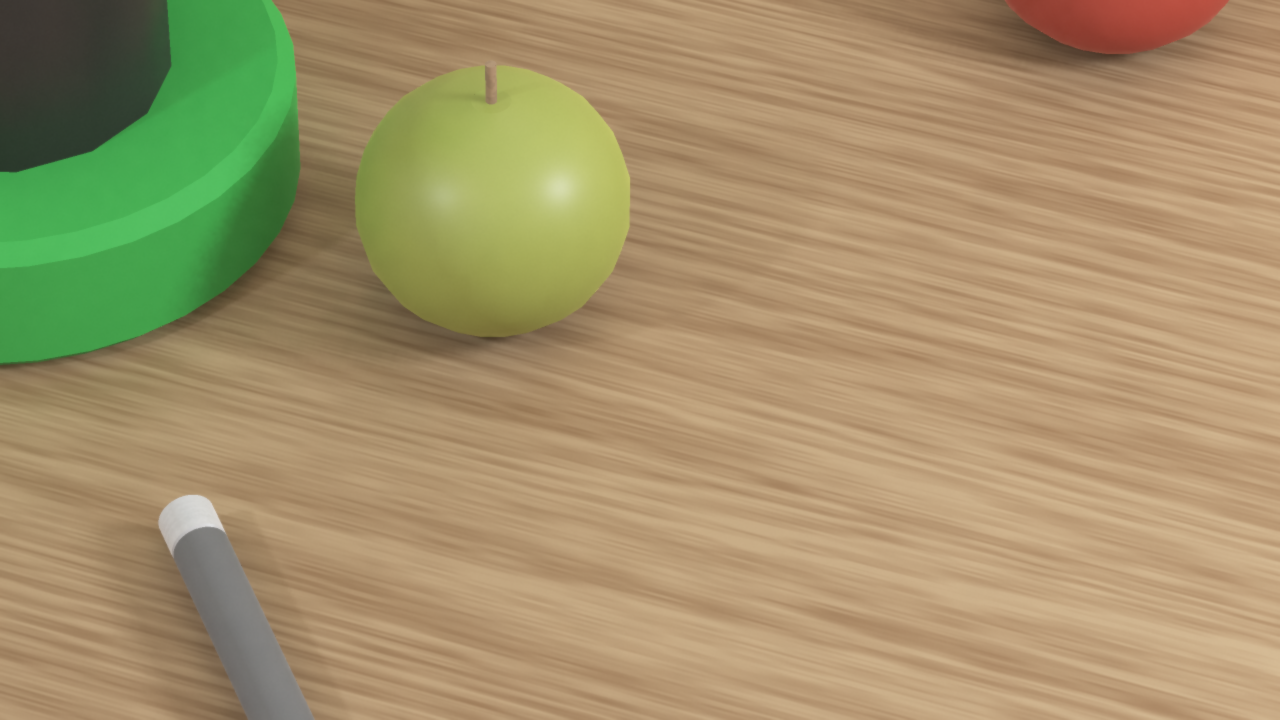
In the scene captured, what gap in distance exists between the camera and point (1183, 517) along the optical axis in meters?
1.133

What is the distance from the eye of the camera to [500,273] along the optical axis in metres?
1.143

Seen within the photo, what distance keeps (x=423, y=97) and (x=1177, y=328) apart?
177 mm

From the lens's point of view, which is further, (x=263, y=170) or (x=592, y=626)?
(x=263, y=170)

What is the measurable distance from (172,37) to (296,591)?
0.154 metres

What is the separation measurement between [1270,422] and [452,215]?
0.185 m

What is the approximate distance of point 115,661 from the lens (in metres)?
1.098

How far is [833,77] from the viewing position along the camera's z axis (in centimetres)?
124.9

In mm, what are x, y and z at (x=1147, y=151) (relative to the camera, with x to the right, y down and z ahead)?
(118, -48, 1228)

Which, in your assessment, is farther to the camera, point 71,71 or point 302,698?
point 71,71

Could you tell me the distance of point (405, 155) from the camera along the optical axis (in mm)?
1147

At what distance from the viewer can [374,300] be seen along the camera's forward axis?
1186 mm

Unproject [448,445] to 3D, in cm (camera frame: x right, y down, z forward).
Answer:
(-4.2, 1.9, 114.9)

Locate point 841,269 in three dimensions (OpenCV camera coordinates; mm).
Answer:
(46, -20, 1195)

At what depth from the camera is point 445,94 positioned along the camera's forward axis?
1.154 meters

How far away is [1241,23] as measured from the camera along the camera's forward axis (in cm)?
126.6

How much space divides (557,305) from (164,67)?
0.357 ft

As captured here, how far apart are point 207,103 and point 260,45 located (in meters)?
0.024

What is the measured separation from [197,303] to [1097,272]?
0.203 meters

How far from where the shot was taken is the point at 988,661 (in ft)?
3.606
